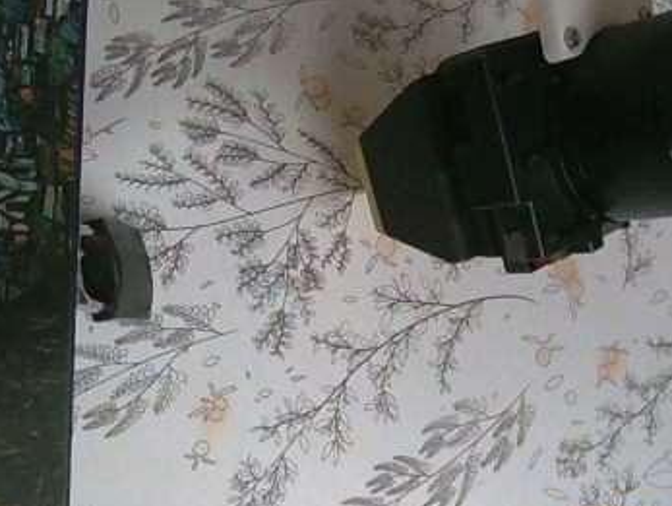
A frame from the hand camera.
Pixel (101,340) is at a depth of 24.9 centimetres.
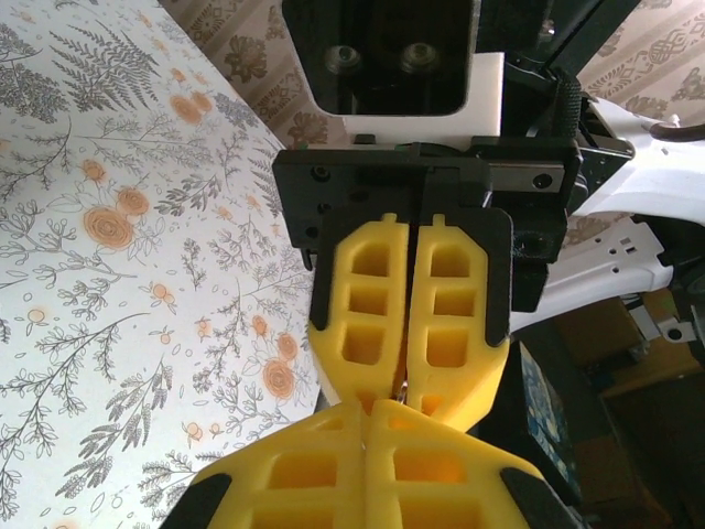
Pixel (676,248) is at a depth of 38.1 centimetres.
